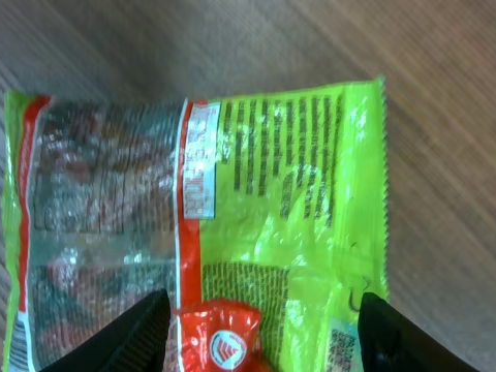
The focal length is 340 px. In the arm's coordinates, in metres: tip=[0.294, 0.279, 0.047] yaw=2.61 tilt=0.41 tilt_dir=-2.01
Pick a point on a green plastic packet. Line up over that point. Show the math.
Green plastic packet: at (208, 199)
Spot straight below the gripper: (267, 272)
Error right in the image ≈ -0.023 m
Error up in the image ≈ 0.028 m
Image right, in the arm's axes = (cos(yaw), sin(yaw)) = (cos(2.61), sin(2.61)) = (-0.862, 0.507)
Image up, in the arm's axes = (-sin(yaw), cos(yaw)) = (-0.507, -0.862)
Move = error right × image right + error up × image up = -0.023 × (-0.862, 0.507) + 0.028 × (-0.507, -0.862) = (0.006, -0.036) m
Goal = tip + move = (0.294, 0.279) + (0.006, -0.036) = (0.300, 0.243) m
Length of the move = √(0.006² + (-0.036)²) = 0.036 m
Lined up before moving (within 0.02 m)? 0.036 ≥ 0.02, so no
